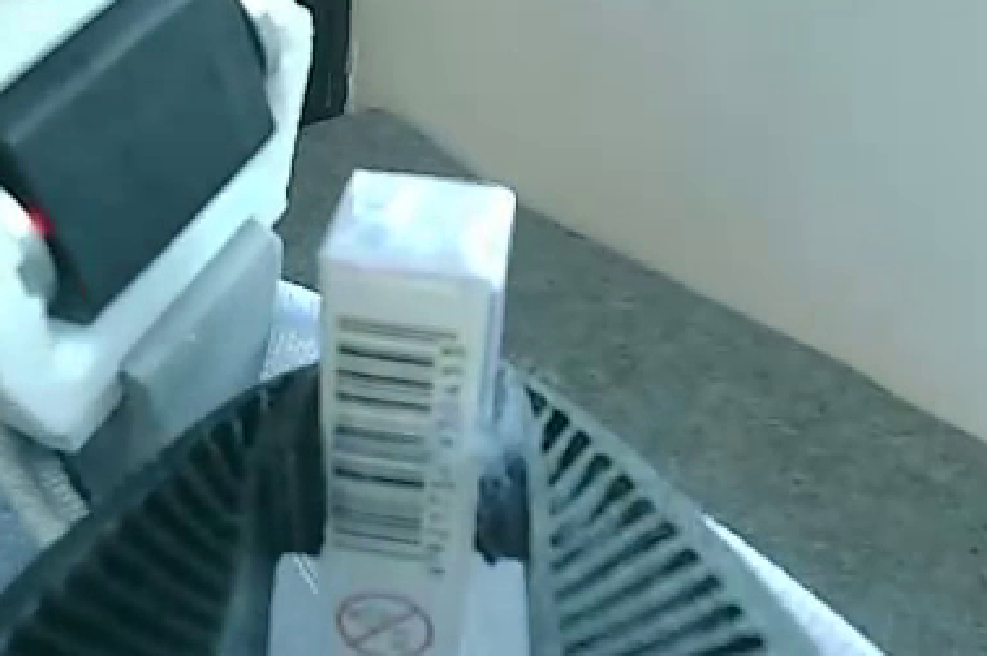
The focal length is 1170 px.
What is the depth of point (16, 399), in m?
0.10
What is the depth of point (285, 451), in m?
0.11
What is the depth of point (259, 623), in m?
0.10
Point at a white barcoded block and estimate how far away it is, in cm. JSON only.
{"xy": [415, 261], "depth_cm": 10.4}
